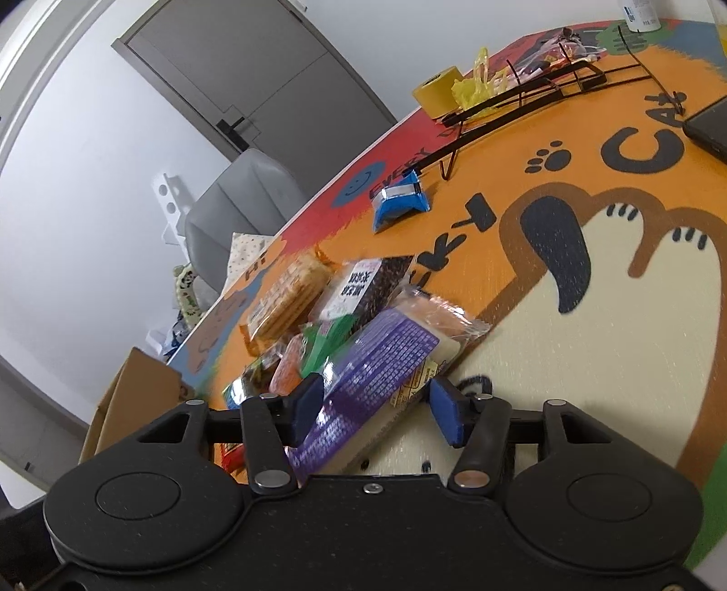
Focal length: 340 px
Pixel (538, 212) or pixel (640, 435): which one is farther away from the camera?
Pixel (538, 212)

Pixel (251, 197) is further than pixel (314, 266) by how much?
Roughly 76.5 centimeters

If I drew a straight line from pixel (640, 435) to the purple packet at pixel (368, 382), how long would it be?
Roughly 11.4 centimeters

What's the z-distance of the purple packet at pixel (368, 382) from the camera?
Roughly 13.8 centimeters

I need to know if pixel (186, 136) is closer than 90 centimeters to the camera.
No

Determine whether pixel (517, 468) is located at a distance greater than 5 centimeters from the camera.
Yes

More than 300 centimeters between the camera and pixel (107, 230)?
No

